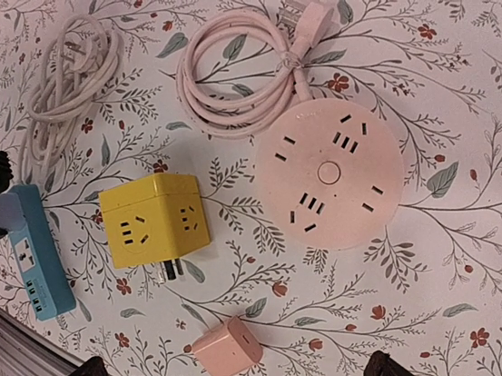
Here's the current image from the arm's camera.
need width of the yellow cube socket 0.077 m
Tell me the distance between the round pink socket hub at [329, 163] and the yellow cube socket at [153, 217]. 0.119 m
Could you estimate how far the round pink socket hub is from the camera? 0.190 m
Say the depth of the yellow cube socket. 0.201 m
